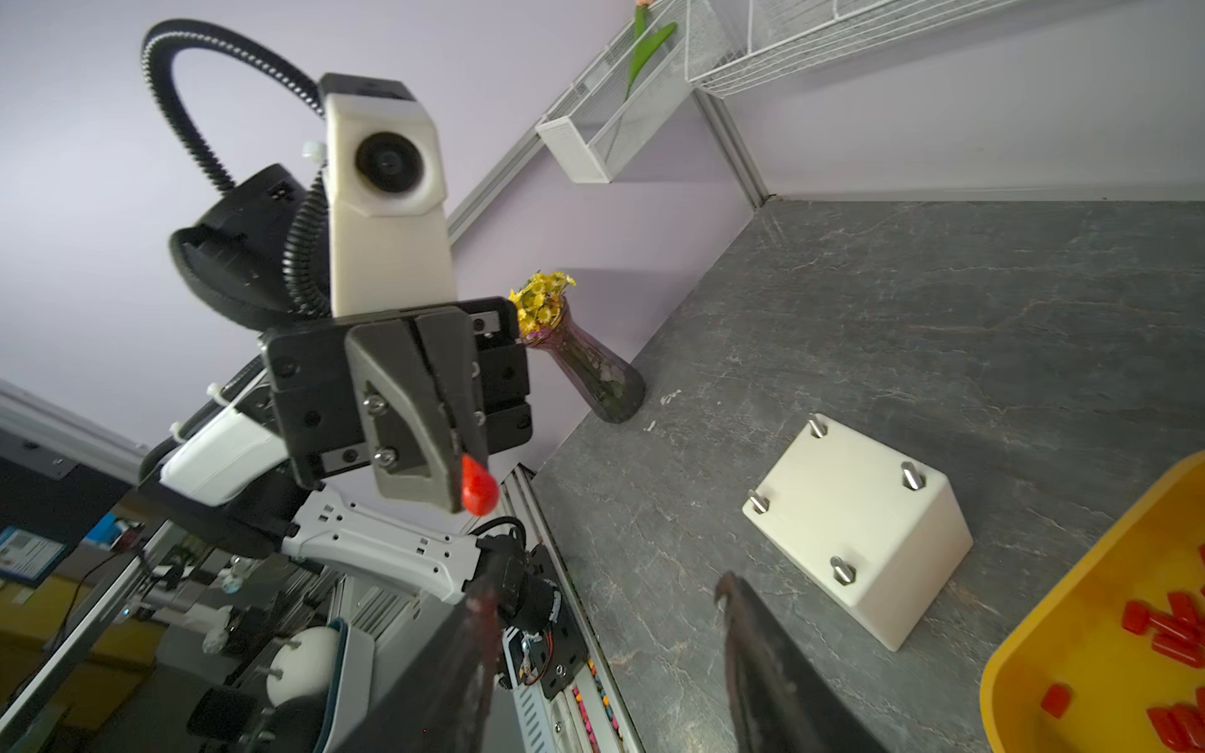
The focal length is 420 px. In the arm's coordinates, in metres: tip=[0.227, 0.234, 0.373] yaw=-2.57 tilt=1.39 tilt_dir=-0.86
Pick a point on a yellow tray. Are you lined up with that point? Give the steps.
Yellow tray: pixel (1073, 647)
Going straight down, the gripper lands: below the image
Error right in the image ≈ 0.111 m
Error up in the image ≈ 0.062 m
Image right, in the arm's axes = (cos(yaw), sin(yaw)) = (cos(-2.57), sin(-2.57)) = (-0.841, -0.541)
Image up, in the arm's axes = (-sin(yaw), cos(yaw)) = (0.541, -0.841)
Move = error right · image right + error up · image up = 0.111 · (-0.841, -0.541) + 0.062 · (0.541, -0.841) = (-0.060, -0.112) m
Target = tip + move = (0.227, 0.234) + (-0.060, -0.112) = (0.167, 0.122) m
Distance to move = √((-0.060)² + (-0.112)²) = 0.127 m
Lined up (within 0.02 m)? 0.127 ≥ 0.02, so no
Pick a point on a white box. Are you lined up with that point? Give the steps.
White box: pixel (838, 500)
Going straight down, the gripper lands: below the image
Error right in the image ≈ 0.027 m
Error up in the image ≈ 0.149 m
Image right, in the arm's axes = (cos(yaw), sin(yaw)) = (cos(-2.57), sin(-2.57)) = (-0.841, -0.541)
Image up, in the arm's axes = (-sin(yaw), cos(yaw)) = (0.541, -0.841)
Move = error right · image right + error up · image up = 0.027 · (-0.841, -0.541) + 0.149 · (0.541, -0.841) = (0.058, -0.140) m
Target = tip + move = (0.227, 0.234) + (0.058, -0.140) = (0.285, 0.094) m
Distance to move = √(0.058² + (-0.140)²) = 0.152 m
Lined up (within 0.02 m)? 0.152 ≥ 0.02, so no
